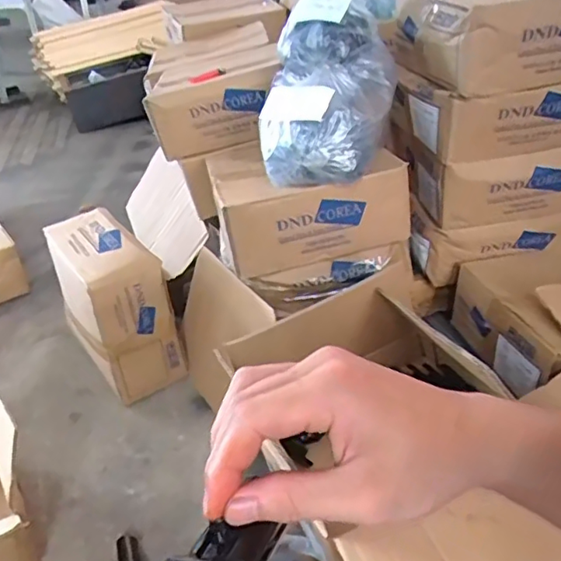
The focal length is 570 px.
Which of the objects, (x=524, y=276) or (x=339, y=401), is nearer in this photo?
(x=339, y=401)

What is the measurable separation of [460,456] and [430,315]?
0.95 meters

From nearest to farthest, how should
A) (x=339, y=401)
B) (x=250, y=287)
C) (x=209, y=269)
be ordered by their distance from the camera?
1. (x=339, y=401)
2. (x=250, y=287)
3. (x=209, y=269)

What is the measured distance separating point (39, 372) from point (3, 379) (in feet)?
0.24

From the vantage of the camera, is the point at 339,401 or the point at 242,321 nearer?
the point at 339,401

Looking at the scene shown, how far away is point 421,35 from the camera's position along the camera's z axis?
3.352 feet

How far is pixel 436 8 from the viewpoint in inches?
38.94

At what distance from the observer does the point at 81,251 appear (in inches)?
43.91

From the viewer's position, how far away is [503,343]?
95.7cm

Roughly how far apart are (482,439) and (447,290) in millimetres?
906

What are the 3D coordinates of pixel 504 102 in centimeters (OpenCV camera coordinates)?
(36.9, -29.2, 91.2)

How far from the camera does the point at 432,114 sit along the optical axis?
99.4 centimetres

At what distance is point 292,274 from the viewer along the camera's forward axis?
101.0cm

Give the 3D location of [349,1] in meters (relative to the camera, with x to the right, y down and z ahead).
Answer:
(0.128, -0.521, 1.035)

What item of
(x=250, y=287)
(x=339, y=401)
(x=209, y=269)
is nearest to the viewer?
(x=339, y=401)

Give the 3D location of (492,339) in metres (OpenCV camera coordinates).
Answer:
(0.372, 0.103, 0.993)

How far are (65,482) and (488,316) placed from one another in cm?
78.2

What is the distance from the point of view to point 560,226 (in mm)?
1059

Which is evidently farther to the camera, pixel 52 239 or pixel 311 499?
pixel 52 239

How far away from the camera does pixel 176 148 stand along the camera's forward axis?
122.5 cm

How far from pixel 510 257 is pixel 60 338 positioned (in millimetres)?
1015

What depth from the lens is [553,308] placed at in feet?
2.89

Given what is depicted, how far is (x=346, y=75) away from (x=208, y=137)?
14.20 inches
